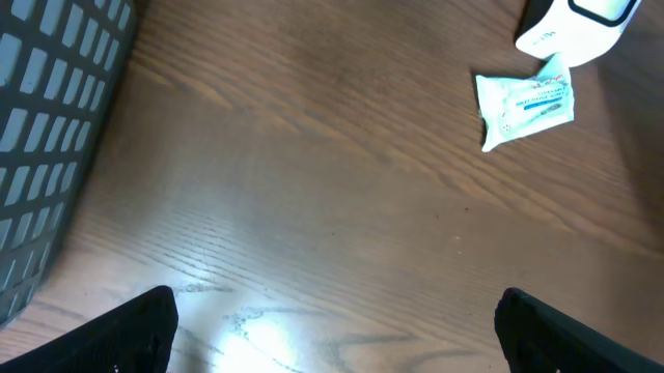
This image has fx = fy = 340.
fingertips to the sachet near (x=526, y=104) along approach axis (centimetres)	32.8
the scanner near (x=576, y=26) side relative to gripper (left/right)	right
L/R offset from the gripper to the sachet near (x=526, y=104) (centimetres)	22.7 to the right
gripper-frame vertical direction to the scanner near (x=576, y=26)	up
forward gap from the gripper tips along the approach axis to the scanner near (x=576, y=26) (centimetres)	31.6
